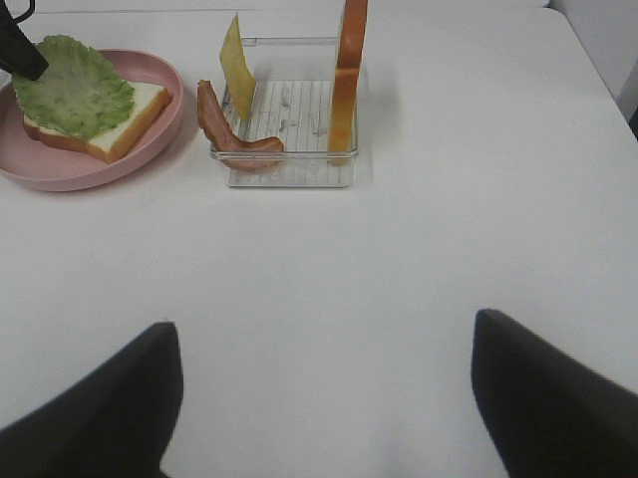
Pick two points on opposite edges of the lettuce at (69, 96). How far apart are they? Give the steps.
True size ~ 9.7 cm
Endpoints: (45, 127), (102, 56)
Size in the image = sqrt((102 - 45)**2 + (127 - 56)**2) = 91 px
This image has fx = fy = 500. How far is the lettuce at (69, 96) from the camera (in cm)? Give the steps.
Distance from the camera = focal length * true size / size in the image = 500 * 9.7 / 91 = 53.3 cm
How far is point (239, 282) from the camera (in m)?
0.41
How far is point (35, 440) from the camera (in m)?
0.07
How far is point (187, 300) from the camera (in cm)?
40.3
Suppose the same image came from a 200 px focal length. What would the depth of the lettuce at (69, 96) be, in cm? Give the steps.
Distance from the camera = focal length * true size / size in the image = 200 * 9.7 / 91 = 21.3 cm
